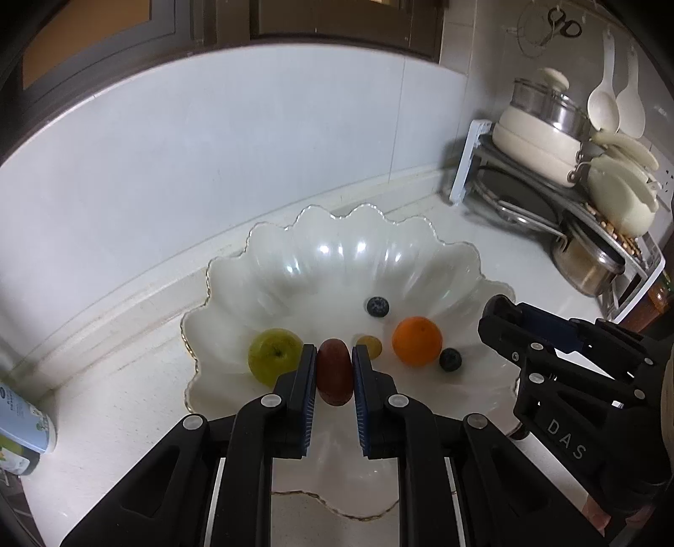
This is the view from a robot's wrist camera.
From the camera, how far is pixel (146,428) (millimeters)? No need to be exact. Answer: 170
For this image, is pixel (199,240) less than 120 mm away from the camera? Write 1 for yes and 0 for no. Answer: 0
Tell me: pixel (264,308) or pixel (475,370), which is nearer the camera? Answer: pixel (475,370)
